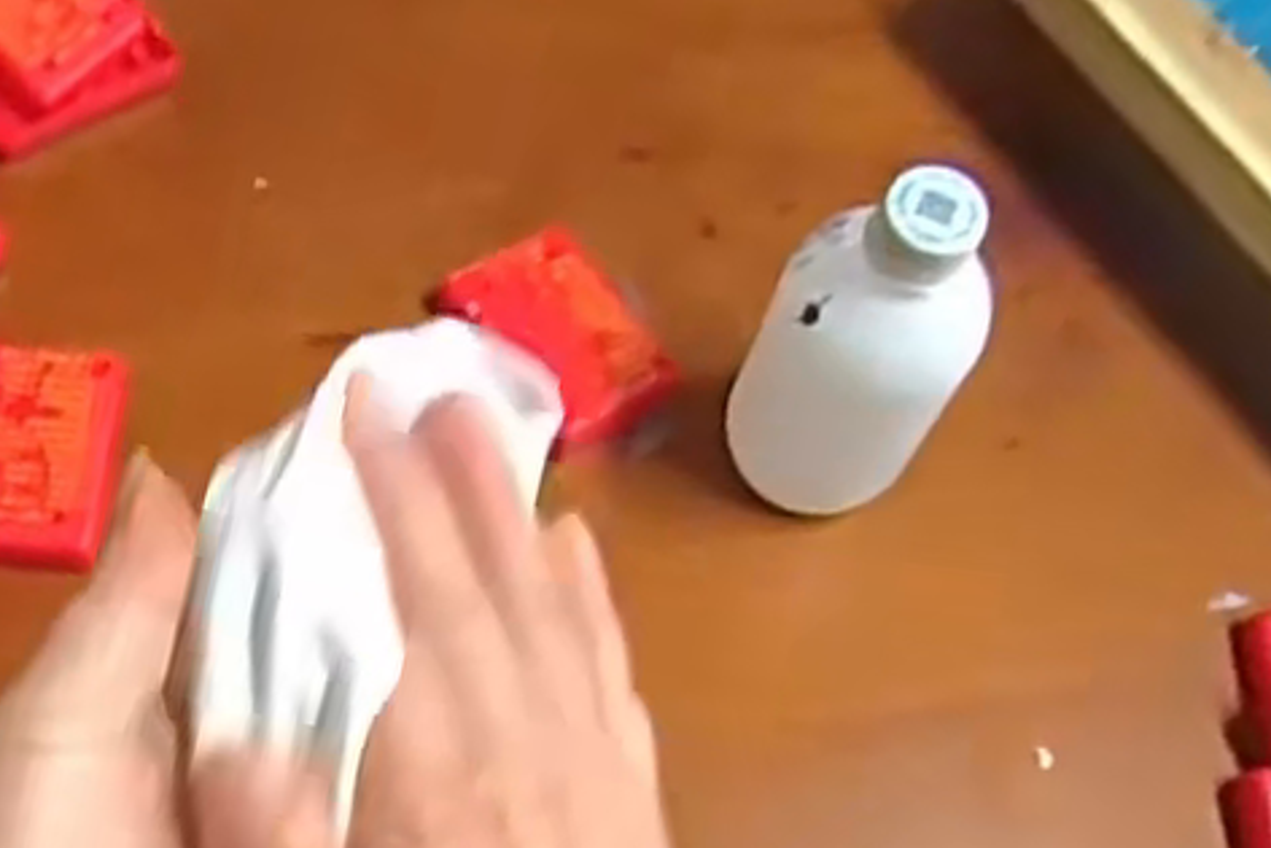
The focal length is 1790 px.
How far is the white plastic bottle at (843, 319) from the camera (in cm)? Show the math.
Opposite edges: (974, 178), (759, 500)
Actual size ≈ 12.3 cm
Apparent size = √((974 − 759)² + (500 − 178)²) = 387 px
Depth = focal length × actual size ÷ apparent size = 1790 × 12.3 ÷ 387 = 56.9 cm
